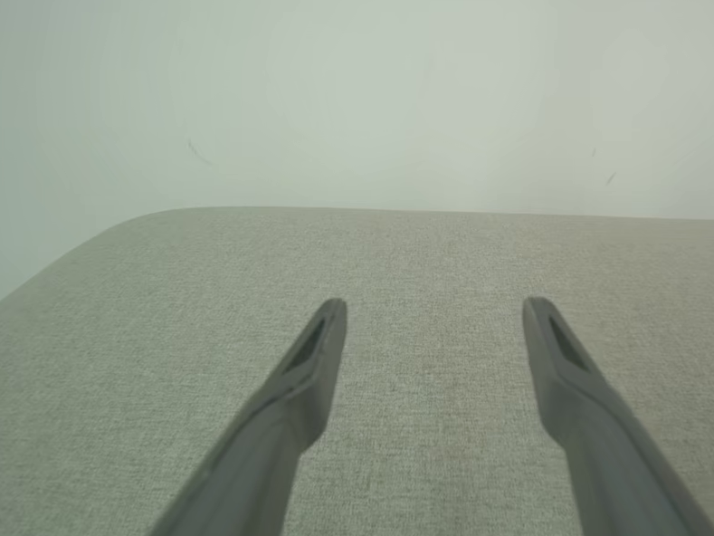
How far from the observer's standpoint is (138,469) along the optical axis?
0.22 meters

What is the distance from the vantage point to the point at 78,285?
0.38 meters

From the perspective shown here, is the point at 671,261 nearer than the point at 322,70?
Yes

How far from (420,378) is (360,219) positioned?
243 millimetres

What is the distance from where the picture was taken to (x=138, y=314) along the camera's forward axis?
12.91 inches

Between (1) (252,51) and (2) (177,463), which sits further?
(1) (252,51)

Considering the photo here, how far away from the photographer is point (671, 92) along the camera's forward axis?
0.53 m

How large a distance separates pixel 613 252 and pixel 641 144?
31.6 centimetres

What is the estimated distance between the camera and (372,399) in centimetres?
23.5

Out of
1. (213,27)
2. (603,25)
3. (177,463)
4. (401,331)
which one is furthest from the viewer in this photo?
(213,27)

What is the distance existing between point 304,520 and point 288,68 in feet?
1.82

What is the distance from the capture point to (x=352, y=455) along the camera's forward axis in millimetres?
209

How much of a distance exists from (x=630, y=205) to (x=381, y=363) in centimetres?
55.1

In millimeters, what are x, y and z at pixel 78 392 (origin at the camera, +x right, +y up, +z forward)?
(-159, -72, 266)

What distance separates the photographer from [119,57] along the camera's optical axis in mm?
619

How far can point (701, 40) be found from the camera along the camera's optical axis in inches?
19.76

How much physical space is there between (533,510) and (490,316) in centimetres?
13.3

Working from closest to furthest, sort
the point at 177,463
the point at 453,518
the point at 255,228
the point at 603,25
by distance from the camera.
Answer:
the point at 453,518
the point at 177,463
the point at 255,228
the point at 603,25

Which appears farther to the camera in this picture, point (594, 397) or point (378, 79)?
point (378, 79)

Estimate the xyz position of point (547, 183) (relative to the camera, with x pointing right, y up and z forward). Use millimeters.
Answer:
(278, 126, 611)

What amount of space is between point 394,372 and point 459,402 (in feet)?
0.14

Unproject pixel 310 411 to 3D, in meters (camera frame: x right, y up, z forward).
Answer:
(-0.009, -0.027, 0.083)

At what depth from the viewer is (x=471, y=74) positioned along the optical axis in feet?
1.86
